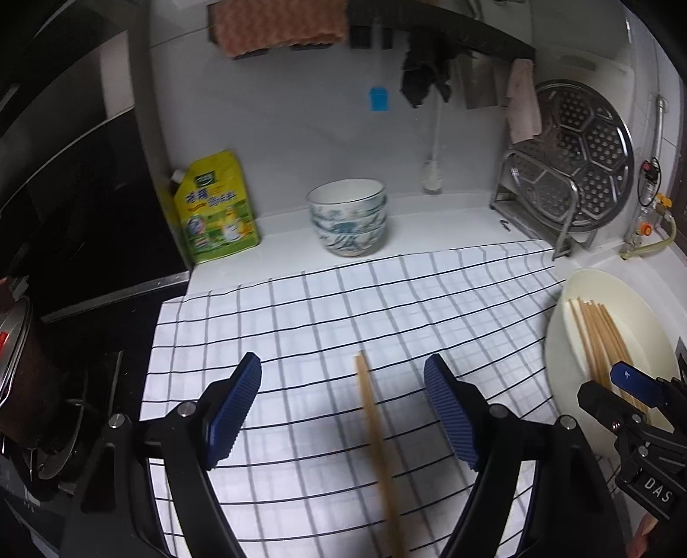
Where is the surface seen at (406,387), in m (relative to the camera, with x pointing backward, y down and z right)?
(-0.256, 0.113, 0.067)

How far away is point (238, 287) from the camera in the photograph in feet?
1.170

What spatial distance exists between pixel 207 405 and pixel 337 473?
182 mm

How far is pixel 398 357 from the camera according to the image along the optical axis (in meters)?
0.284

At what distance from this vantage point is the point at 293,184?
0.443 meters

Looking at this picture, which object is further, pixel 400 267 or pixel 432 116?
pixel 432 116

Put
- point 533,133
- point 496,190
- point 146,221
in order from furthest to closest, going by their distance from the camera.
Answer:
point 496,190
point 533,133
point 146,221

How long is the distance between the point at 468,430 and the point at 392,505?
0.590 ft

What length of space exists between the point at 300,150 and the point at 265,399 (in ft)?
1.236

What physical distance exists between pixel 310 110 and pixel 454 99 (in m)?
0.274

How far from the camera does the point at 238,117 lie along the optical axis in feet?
1.116

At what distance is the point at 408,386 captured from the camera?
0.842ft

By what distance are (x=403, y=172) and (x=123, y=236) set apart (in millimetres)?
518

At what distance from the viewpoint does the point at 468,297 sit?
0.348 metres

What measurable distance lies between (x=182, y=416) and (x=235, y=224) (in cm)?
40.6

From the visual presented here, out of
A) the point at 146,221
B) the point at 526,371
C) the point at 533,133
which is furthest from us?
the point at 533,133

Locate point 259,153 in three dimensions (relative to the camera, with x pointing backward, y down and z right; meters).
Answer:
(-0.390, -0.210, -0.138)

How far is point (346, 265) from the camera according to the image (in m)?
0.374

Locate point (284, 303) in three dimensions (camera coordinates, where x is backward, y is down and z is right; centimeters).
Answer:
(-34.0, 3.1, -7.7)

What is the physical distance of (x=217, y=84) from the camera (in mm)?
293

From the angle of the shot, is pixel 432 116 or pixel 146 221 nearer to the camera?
pixel 146 221

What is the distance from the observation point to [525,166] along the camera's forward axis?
0.433m

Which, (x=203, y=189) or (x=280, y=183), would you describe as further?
(x=280, y=183)
